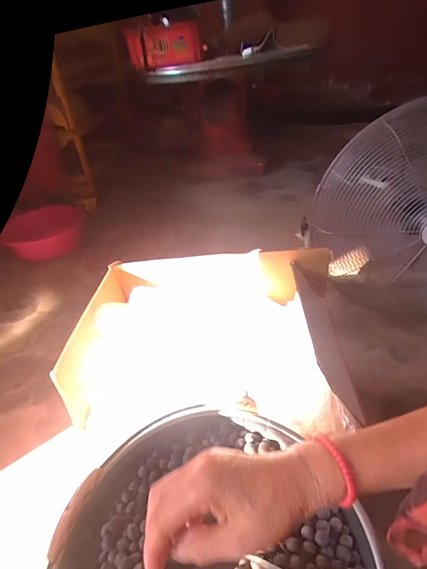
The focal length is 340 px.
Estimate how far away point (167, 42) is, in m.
1.570
